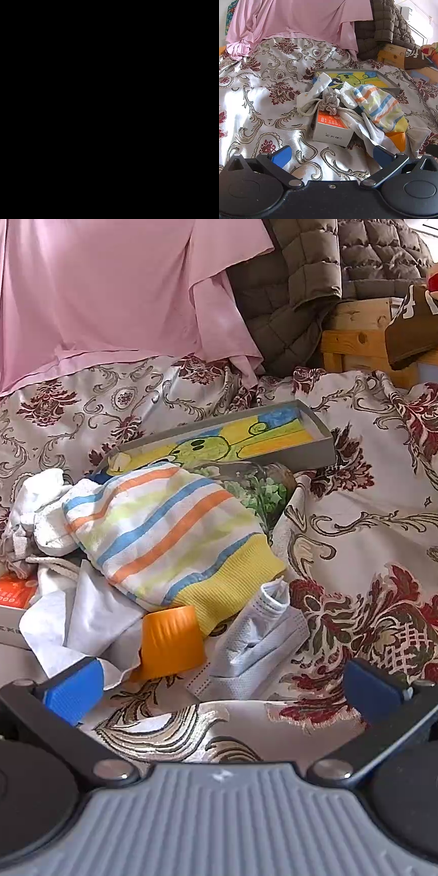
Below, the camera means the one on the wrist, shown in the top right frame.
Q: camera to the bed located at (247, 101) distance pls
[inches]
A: 10.8in
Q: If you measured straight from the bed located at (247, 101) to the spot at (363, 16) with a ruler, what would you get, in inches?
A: 38.2in
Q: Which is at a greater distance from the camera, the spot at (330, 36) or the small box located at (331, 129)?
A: The spot at (330, 36)
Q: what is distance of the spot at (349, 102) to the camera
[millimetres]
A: 276mm
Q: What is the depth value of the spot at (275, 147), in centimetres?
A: 19.4cm
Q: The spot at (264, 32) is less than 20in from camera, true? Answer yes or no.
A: No
